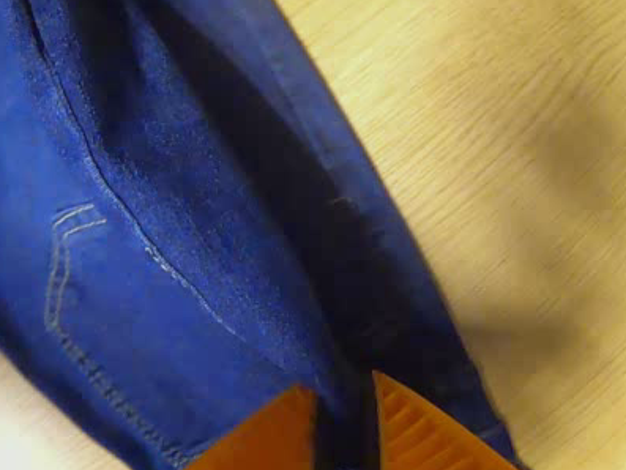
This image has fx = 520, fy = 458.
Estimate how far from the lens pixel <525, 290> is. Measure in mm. about 198 millimeters
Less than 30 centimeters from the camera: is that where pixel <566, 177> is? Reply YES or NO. YES
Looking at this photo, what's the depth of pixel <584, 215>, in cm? about 19.2 centimeters
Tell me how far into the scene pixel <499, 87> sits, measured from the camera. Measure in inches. about 7.4 inches
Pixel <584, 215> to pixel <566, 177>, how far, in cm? about 2.0 centimeters
